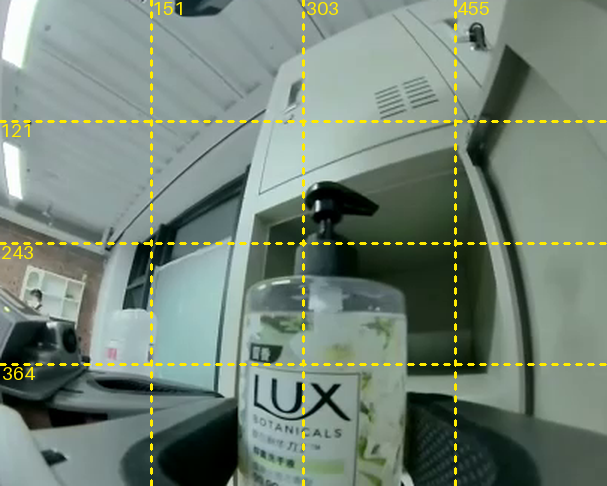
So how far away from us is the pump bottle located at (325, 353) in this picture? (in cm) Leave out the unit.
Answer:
5.7
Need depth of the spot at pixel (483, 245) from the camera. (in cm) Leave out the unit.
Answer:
23.0
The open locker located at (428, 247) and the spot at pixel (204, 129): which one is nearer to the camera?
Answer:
open locker located at (428, 247)
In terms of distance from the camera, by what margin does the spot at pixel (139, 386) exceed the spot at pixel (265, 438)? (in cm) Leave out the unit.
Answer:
6.1
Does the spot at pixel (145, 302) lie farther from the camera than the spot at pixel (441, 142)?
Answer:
Yes
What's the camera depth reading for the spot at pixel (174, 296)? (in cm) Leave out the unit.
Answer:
189.8
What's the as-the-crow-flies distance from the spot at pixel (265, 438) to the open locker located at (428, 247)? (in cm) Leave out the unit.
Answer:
42.4
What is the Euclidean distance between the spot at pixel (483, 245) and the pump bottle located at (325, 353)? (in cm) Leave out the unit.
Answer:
27.7
